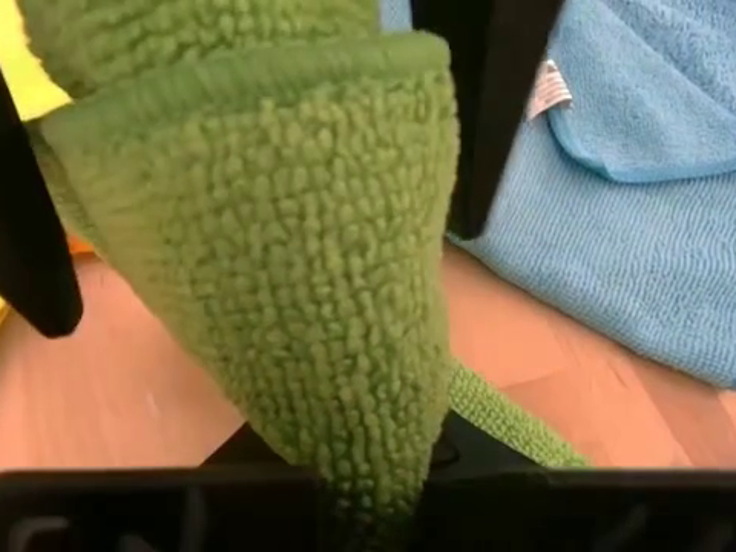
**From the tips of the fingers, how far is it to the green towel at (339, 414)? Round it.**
Roughly 5 cm

